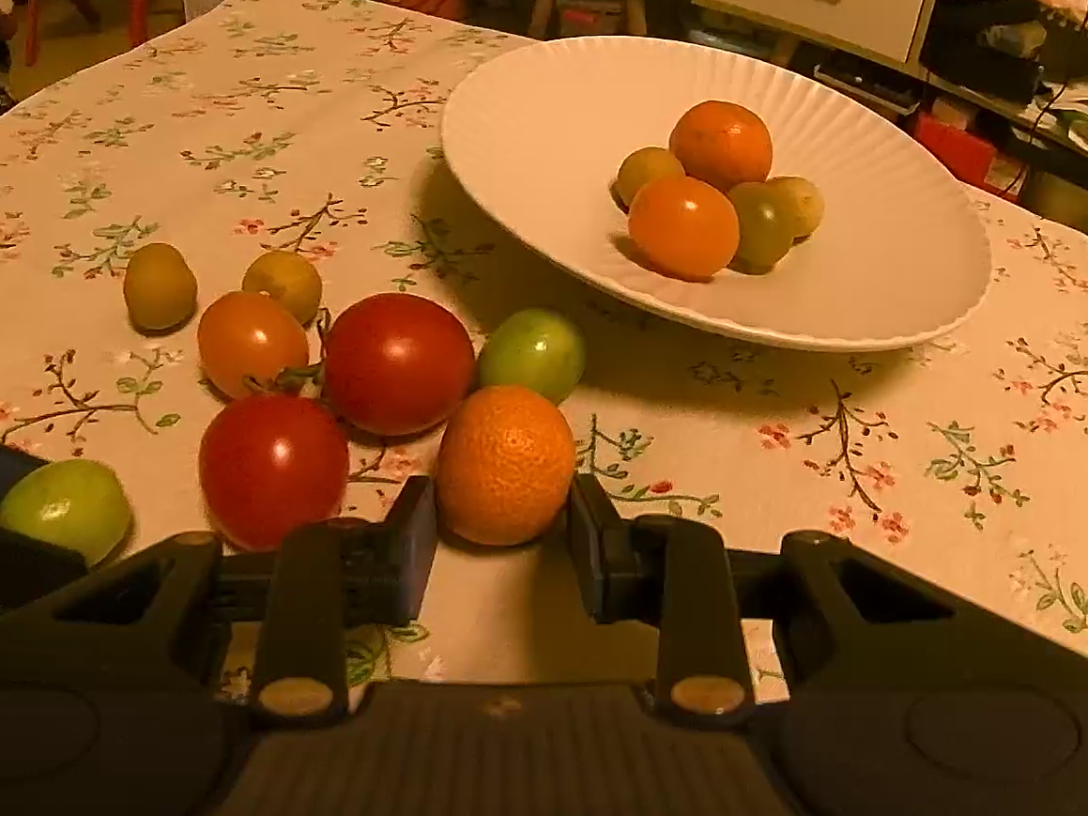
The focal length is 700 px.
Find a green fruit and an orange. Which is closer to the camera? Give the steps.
Green fruit: at (534, 351), depth ≈ 18.5 cm
Orange: at (503, 470), depth ≈ 13.9 cm
Comparison: 13.9 < 18.5
Closer to the camera: orange
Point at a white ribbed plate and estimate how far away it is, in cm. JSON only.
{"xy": [540, 131], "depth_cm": 26.8}
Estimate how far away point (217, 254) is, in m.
0.241
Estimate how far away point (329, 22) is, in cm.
42.3
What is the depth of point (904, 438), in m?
0.193
